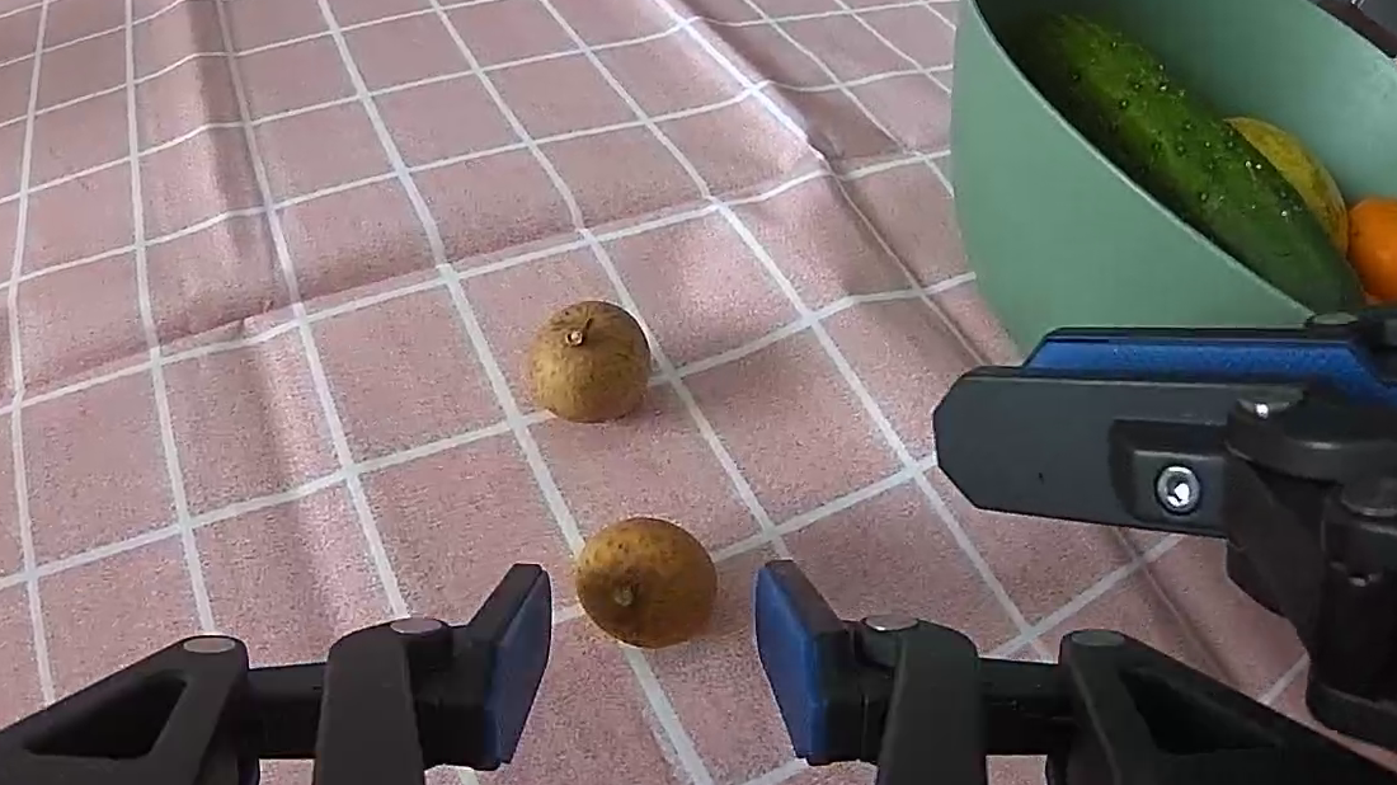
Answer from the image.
(1) in the frame, does the small brown fruit near (643, 574) sit left or right of the cucumber?
Solution: left
(2) Is the small brown fruit near (643, 574) too wide for the robot's fingers, which open to 1 cm?
Solution: yes
(3) From the camera's view, to reach the small brown fruit near (643, 574), which way must the green bowl near (1066, 241) travel horizontally?
Solution: left
(4) Which way does the cucumber have to go in the picture to reach the green bowl near (1066, 241)? Up or down?
Solution: down
